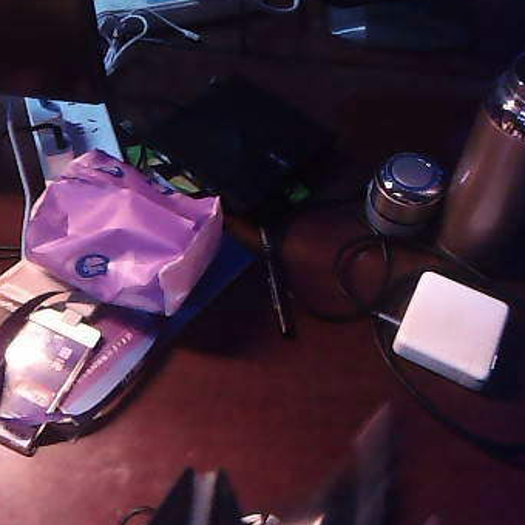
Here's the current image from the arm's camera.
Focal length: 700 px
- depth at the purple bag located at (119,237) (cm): 55
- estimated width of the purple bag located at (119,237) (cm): 15
